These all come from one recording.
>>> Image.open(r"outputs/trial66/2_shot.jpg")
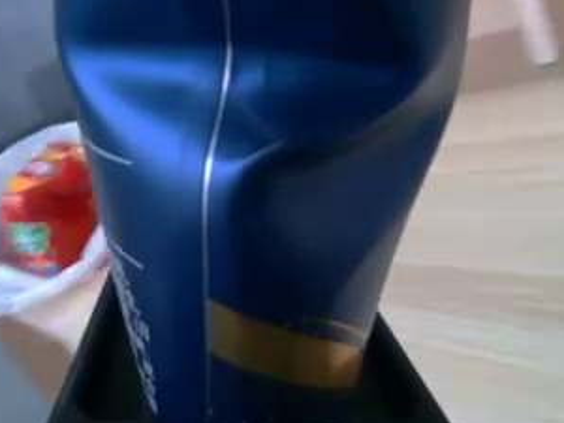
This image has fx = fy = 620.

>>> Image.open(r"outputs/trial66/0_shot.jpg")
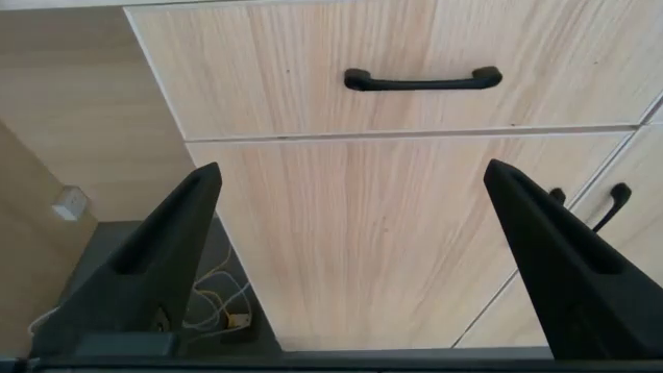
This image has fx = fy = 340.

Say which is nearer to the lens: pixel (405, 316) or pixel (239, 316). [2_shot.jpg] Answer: pixel (239, 316)
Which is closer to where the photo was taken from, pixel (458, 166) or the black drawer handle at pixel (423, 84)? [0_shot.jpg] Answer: black drawer handle at pixel (423, 84)
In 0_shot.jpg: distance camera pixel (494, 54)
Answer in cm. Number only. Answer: 29.5
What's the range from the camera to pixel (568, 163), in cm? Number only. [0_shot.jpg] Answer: 42.6
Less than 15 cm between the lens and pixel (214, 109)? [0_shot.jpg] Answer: nope
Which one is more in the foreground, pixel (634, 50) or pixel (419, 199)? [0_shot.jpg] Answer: pixel (634, 50)
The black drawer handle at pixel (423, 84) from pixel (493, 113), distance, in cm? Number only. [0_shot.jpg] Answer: 10.1
